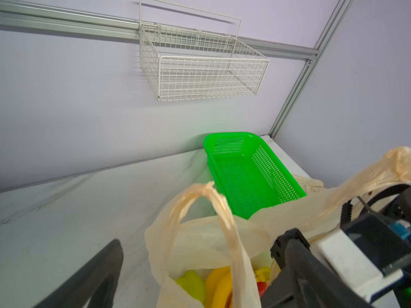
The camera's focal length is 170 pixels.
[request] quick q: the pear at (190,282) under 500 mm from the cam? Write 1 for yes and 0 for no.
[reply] 1
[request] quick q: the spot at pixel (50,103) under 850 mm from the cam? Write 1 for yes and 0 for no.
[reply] 1
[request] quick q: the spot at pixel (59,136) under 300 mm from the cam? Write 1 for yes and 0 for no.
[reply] 0
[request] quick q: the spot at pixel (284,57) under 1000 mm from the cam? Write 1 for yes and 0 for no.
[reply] 1
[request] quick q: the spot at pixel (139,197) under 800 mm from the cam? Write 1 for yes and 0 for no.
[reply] 1
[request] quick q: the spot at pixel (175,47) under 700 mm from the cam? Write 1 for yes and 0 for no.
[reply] 1
